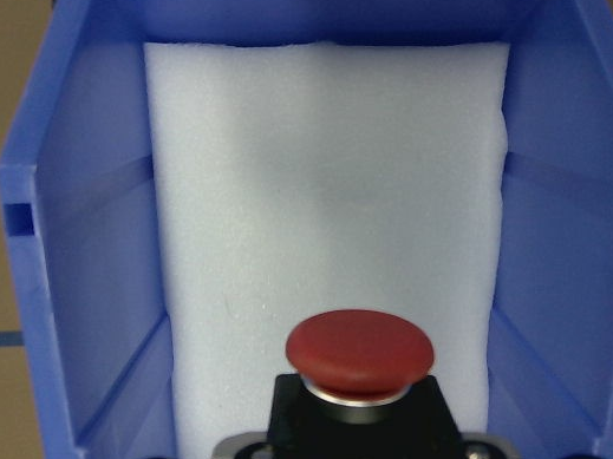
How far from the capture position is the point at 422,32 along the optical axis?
24.5 centimetres

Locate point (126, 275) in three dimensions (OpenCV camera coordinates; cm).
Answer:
(-7.6, 2.0, 23.6)

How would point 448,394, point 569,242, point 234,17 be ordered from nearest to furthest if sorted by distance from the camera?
point 569,242 → point 234,17 → point 448,394

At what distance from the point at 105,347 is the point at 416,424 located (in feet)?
0.430

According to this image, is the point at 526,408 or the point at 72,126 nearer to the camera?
the point at 72,126

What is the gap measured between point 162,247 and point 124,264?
0.043 metres

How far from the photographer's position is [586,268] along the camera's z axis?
0.625ft

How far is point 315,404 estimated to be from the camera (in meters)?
0.143

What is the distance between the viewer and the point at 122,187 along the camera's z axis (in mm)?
231

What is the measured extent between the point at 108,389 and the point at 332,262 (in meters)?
0.118

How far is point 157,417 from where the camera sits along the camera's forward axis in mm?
274

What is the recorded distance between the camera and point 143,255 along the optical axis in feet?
0.843

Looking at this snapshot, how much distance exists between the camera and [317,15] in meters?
0.234

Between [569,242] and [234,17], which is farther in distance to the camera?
[234,17]

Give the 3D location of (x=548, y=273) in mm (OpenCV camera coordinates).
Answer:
(98, 18, 221)

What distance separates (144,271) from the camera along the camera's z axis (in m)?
0.257

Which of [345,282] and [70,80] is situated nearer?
[70,80]

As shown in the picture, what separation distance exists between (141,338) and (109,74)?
4.59 inches

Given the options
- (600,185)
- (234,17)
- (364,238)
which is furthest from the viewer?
(364,238)

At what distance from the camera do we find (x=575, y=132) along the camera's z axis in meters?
0.194

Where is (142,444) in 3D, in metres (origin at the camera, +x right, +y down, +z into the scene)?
(-0.074, 0.097, 0.252)

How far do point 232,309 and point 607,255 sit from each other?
0.178 meters

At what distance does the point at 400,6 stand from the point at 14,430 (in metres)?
0.328
